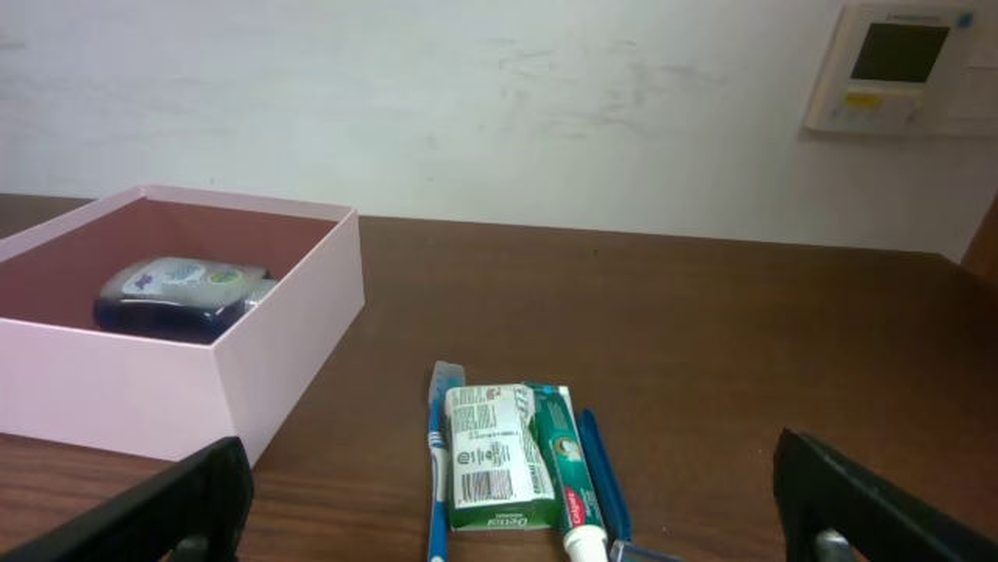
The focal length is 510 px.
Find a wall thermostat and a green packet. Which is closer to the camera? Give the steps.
Wall thermostat: at (902, 46), depth ≈ 51.8 cm
Green packet: at (501, 490), depth ≈ 25.3 cm
Comparison: 25.3 < 51.8
Closer to the camera: green packet
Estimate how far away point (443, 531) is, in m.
0.254
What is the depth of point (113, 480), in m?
0.278
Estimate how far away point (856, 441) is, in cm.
33.9
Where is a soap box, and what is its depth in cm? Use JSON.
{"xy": [119, 392], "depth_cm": 25.7}
